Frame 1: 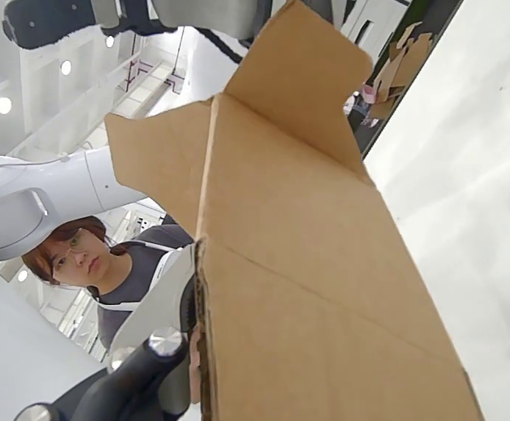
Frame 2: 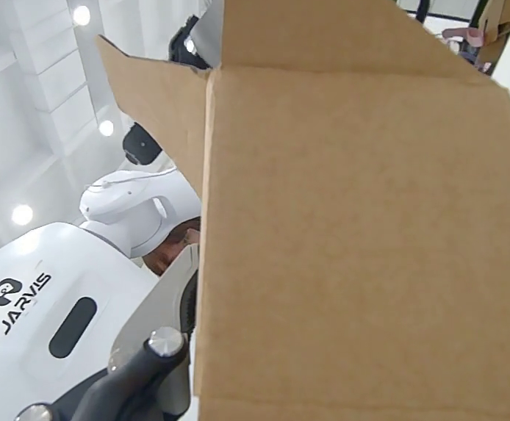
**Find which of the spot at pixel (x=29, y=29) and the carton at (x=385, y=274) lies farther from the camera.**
spot at pixel (x=29, y=29)

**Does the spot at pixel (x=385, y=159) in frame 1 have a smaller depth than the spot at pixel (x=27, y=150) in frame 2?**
Yes.

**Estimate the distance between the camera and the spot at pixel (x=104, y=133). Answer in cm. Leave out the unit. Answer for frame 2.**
537.1

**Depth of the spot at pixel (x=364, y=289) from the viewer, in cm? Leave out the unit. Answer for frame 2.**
6.2

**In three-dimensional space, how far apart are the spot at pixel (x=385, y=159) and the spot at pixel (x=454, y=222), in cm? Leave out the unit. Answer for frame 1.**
20.3

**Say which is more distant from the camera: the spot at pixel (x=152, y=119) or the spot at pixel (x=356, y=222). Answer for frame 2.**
spot at pixel (x=152, y=119)

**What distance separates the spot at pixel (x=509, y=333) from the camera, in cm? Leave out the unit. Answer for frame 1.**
26.0

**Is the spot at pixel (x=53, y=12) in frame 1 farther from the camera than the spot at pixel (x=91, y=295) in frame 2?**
No.

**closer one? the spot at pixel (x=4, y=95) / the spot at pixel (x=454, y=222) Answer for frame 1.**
spot at pixel (x=454, y=222)

